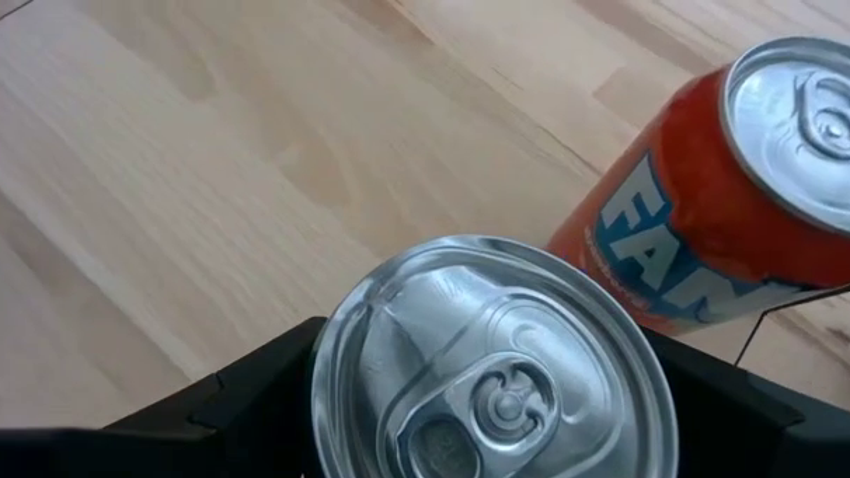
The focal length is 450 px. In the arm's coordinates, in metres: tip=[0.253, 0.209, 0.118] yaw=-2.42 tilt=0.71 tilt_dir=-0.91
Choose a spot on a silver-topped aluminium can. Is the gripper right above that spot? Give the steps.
Silver-topped aluminium can: pixel (494, 379)
Going straight down, the gripper lands at: (471, 332)
Offset right in the picture ≈ -0.003 m
Offset up in the picture ≈ -0.015 m
Picture right, in the arm's axes = (cos(yaw), sin(yaw)) = (cos(-2.42), sin(-2.42)) = (-0.751, -0.661)
Picture up, in the arm's axes = (-sin(yaw), cos(yaw)) = (0.661, -0.751)
Move = offset right × picture right + offset up × picture up = -0.003 × (-0.751, -0.661) + (-0.015) × (0.661, -0.751) = (-0.008, 0.013) m
Target = tip + move = (0.253, 0.209) + (-0.008, 0.013) = (0.245, 0.222) m
Distance to move = √((-0.008)² + 0.013²) = 0.015 m
Lined up (within 0.02 m)? 0.015 < 0.02, so yes
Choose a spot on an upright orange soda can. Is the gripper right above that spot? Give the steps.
Upright orange soda can: pixel (711, 210)
Going straight down, the gripper lands at: (471, 332)
Offset right in the picture ≈ 0.054 m
Offset up in the picture ≈ 0.025 m
Picture right, in the arm's axes = (cos(yaw), sin(yaw)) = (cos(-2.42), sin(-2.42)) = (-0.751, -0.661)
Picture up, in the arm's axes = (-sin(yaw), cos(yaw)) = (0.661, -0.751)
Move = offset right × picture right + offset up × picture up = 0.054 × (-0.751, -0.661) + 0.025 × (0.661, -0.751) = (-0.024, -0.054) m
Target = tip + move = (0.253, 0.209) + (-0.024, -0.054) = (0.229, 0.155) m
Distance to move = √((-0.024)² + (-0.054)²) = 0.059 m
Lined up (within 0.02 m)? 0.059 ≥ 0.02, so no
